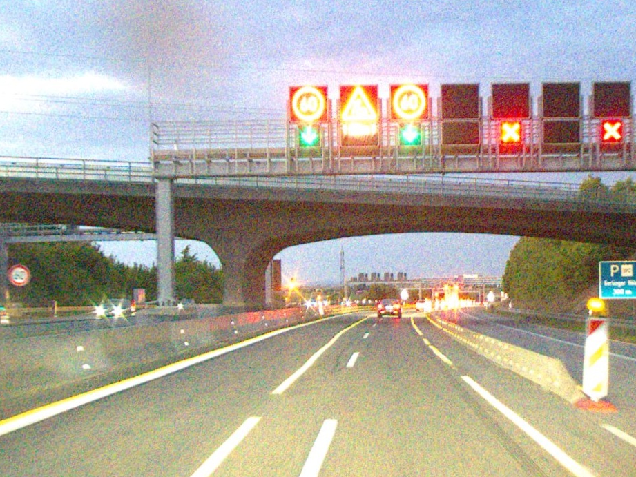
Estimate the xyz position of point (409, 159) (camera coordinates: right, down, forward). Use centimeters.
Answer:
(333, -272, 4039)

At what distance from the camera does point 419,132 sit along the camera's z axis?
130ft

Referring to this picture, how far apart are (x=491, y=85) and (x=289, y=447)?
96.6ft

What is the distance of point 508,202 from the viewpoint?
72.2 metres

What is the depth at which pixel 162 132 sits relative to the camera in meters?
40.8

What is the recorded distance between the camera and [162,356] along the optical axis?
27567mm

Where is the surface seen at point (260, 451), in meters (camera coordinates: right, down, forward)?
(-0.58, 2.06, 11.25)

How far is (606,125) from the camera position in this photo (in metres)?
39.4

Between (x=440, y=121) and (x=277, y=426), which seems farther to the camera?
(x=440, y=121)

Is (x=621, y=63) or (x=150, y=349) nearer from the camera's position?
(x=150, y=349)

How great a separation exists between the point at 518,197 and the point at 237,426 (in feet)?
201

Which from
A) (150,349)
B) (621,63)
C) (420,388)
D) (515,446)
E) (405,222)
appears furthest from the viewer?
(405,222)

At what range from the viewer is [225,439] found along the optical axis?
1238cm

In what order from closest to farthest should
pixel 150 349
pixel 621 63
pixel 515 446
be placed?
pixel 515 446 → pixel 150 349 → pixel 621 63

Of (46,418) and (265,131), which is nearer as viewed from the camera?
(46,418)

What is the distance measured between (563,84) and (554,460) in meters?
30.4

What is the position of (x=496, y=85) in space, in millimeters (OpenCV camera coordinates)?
(6376, -5226, 39768)

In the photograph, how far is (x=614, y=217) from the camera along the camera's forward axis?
7796 cm

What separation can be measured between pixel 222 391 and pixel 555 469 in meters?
9.36

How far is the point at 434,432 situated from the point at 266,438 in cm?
203

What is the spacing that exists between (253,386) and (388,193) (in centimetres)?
5002

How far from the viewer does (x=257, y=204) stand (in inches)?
2632

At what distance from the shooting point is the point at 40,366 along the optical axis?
61.1ft
